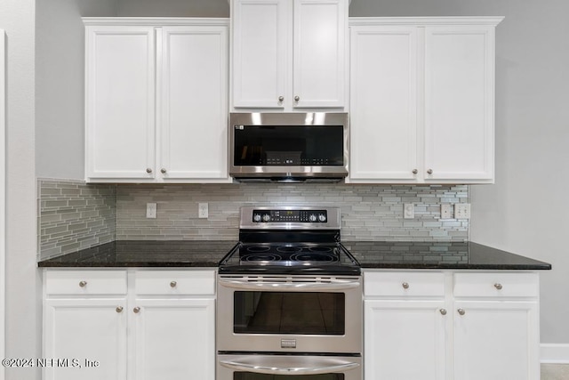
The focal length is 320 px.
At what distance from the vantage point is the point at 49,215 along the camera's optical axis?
5.60ft

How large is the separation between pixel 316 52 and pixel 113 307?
1861 millimetres

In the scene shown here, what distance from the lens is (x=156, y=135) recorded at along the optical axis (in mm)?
1999

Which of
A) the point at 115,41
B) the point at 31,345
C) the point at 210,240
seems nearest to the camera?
the point at 31,345

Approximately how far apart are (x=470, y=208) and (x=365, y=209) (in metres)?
0.76

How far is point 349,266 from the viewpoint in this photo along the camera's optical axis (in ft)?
5.42

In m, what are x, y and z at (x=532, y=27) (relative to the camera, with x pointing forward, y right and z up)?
(2.33, 1.83, 1.20)

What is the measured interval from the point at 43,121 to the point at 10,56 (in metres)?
0.34

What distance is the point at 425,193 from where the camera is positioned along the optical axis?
2.32 meters

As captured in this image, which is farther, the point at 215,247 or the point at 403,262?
the point at 215,247

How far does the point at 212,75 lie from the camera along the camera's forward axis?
6.53 feet

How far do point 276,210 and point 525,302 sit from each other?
4.99 feet

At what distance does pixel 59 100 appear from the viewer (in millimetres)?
1793

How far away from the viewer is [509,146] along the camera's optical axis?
2.33m

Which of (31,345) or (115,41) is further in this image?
(115,41)

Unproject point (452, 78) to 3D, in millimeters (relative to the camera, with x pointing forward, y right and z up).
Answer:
(1950, 1036, 687)

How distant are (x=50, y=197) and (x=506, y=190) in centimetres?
297

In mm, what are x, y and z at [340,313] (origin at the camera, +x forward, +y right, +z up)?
(1656, 296, -649)

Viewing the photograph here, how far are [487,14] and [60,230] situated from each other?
127 inches

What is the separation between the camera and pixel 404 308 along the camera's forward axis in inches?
65.2

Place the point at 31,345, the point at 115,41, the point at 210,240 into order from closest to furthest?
the point at 31,345, the point at 115,41, the point at 210,240

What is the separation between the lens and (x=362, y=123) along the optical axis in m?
1.98

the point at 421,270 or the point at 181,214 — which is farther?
the point at 181,214
